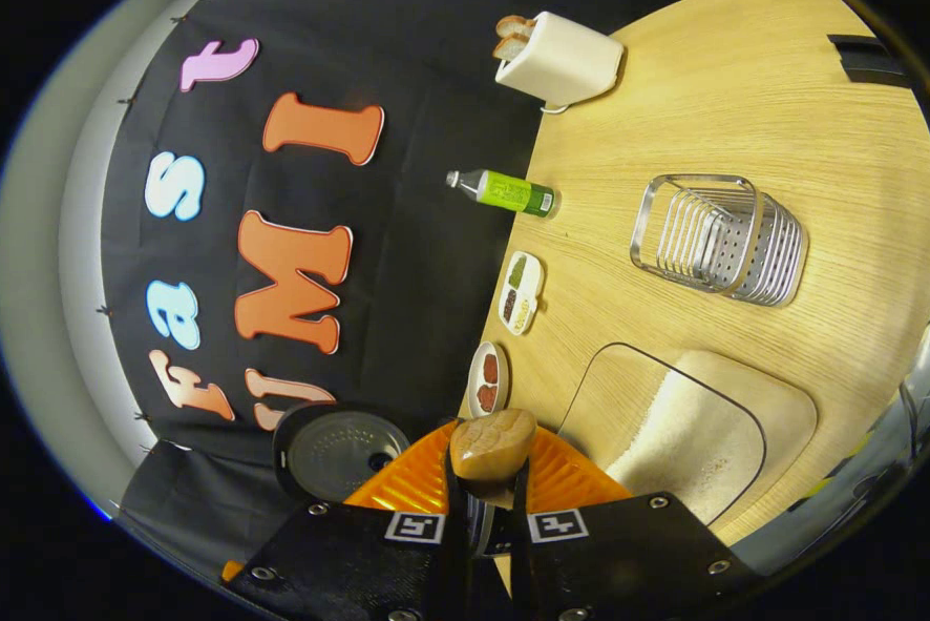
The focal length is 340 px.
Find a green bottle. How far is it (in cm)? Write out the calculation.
Pixel: (495, 189)
Edges: (448, 177), (558, 204)
Size in the image = sqrt((558 - 448)^2 + (204 - 177)^2) = 113 px
Physical size ≈ 20.5 cm
Depth = focal length * physical size / size in the image = 340 * 20.5 / 113 = 61.7 cm
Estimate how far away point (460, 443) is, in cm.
8.7
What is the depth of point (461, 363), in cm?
95.9
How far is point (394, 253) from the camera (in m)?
0.818
